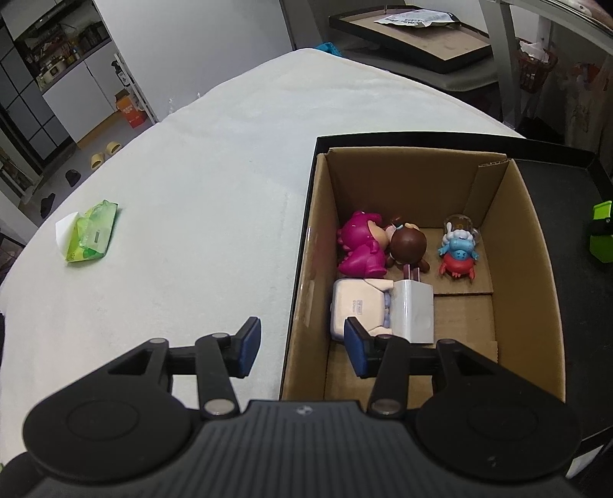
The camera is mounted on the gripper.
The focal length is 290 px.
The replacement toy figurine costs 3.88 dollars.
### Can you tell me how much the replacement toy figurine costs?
3.88 dollars

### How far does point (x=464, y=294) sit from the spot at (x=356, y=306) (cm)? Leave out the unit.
10.0

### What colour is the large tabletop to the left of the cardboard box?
White

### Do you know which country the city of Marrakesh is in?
Morocco

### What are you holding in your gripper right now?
Nothing

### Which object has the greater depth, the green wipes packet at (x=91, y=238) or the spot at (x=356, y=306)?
green wipes packet

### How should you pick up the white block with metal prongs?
Grip it by its smooth plastic sides and avoid bending the prongs.

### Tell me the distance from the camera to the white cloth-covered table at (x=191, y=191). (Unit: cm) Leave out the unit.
35.2

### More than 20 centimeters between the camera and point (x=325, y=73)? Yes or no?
Yes

